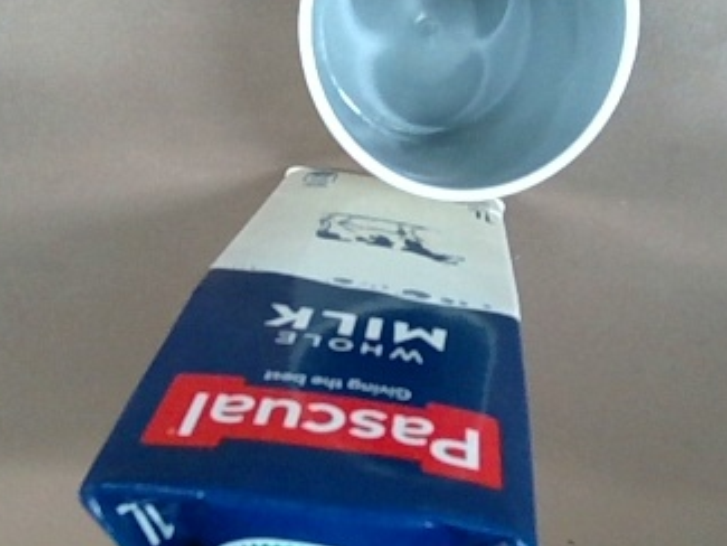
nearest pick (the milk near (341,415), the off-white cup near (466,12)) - The milk
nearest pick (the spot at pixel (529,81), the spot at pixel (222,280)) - The spot at pixel (222,280)
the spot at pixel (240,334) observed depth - 166 millimeters
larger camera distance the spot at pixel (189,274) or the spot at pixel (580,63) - The spot at pixel (189,274)
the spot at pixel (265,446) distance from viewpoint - 134 millimeters
